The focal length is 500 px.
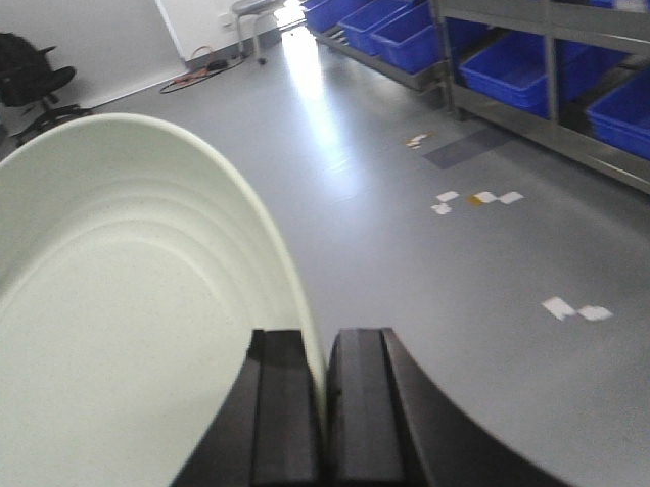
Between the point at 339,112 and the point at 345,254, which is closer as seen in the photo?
the point at 345,254

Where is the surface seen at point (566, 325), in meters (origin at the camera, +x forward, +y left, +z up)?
(1.254, -0.587, -0.199)

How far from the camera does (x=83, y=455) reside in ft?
0.611

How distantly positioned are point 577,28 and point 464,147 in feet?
2.533

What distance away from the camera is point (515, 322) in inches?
51.47

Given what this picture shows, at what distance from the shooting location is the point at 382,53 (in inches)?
96.49

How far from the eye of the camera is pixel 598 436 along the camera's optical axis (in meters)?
1.026

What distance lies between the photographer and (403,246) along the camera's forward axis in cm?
168.6

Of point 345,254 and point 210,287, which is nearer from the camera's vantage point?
point 210,287

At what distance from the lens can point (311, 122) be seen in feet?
9.157

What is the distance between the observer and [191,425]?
0.177m

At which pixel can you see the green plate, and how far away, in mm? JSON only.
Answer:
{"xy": [119, 304], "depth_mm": 195}

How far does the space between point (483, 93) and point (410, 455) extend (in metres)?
2.072

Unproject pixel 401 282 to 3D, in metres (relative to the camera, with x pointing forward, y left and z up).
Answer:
(1.551, -0.231, -0.118)

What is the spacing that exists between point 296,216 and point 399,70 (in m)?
0.915

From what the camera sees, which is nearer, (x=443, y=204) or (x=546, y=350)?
(x=546, y=350)

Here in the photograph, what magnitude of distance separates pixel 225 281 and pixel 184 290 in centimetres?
1.8

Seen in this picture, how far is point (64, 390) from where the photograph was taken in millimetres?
197
